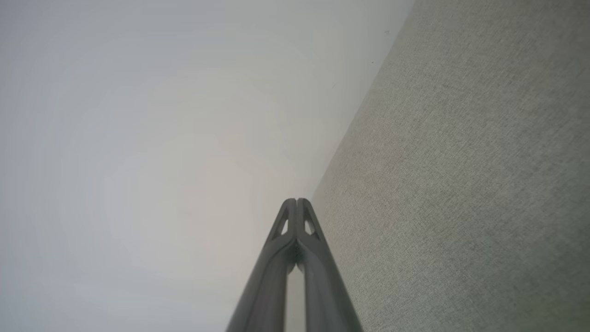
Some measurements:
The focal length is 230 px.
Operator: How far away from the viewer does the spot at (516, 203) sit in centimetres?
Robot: around 12.7 cm
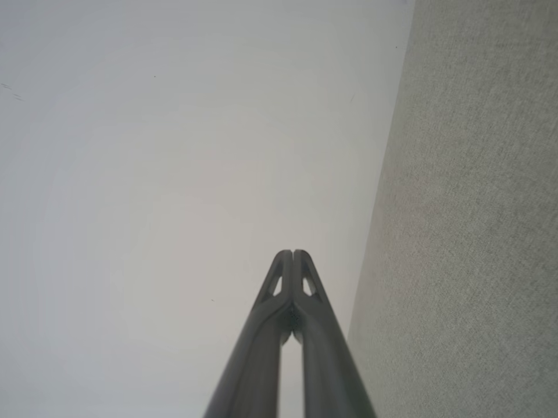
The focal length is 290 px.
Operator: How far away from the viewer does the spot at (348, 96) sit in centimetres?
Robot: around 52.6 cm
